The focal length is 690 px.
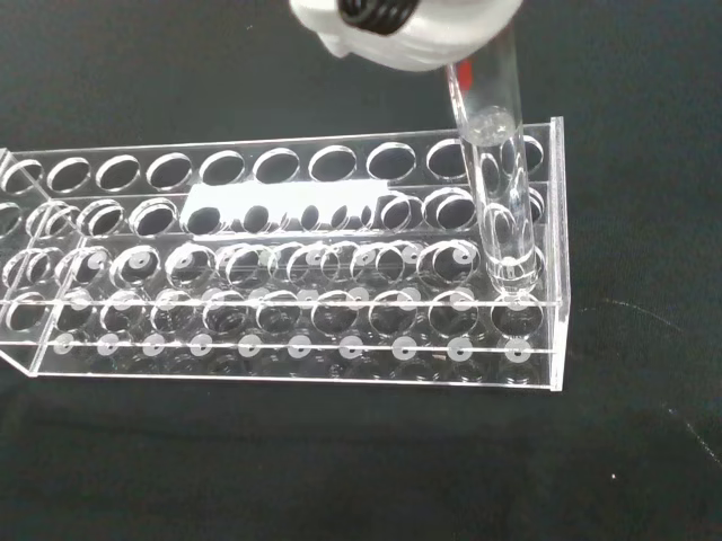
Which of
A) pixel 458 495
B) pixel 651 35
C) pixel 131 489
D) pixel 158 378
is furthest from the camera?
pixel 651 35

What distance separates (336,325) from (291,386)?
0.113 feet

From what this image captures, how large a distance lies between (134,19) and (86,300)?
0.894ft

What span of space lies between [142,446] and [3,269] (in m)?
0.097

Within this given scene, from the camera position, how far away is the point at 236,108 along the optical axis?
41.5 centimetres

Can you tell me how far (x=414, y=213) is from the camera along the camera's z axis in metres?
0.284

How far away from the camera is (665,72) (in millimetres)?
365

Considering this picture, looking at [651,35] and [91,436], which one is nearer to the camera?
[91,436]

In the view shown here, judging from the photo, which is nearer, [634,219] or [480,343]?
[480,343]

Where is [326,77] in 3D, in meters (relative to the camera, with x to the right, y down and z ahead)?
(-0.023, -0.117, 0.416)

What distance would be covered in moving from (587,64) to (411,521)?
26.0cm

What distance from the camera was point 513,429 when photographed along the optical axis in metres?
0.276

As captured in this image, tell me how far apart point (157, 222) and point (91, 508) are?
124 millimetres

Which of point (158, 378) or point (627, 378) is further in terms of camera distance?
point (158, 378)

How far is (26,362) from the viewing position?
333 mm

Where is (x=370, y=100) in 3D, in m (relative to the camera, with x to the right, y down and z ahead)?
(0.004, -0.098, 0.396)

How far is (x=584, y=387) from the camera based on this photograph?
0.919 ft

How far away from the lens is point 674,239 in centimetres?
30.9

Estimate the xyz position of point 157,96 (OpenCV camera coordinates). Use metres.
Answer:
(-0.130, -0.110, 0.436)

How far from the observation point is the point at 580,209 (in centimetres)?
32.8

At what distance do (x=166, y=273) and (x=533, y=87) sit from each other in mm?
220

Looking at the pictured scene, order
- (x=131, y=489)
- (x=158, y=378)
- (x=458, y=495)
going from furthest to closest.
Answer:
(x=158, y=378) > (x=131, y=489) > (x=458, y=495)

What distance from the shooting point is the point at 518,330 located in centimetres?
27.9
